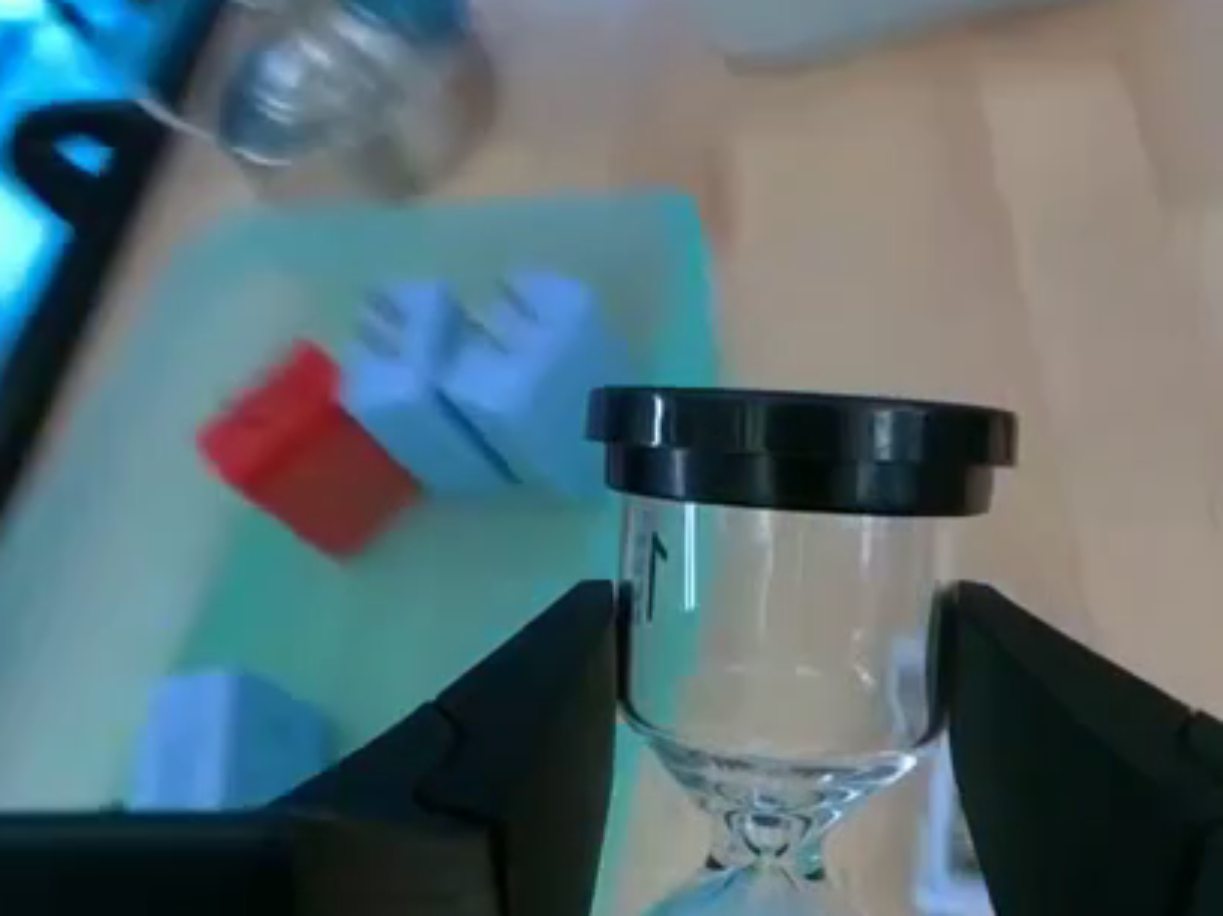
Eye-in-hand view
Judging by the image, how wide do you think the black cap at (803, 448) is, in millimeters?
11
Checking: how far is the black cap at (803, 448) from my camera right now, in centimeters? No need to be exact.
9
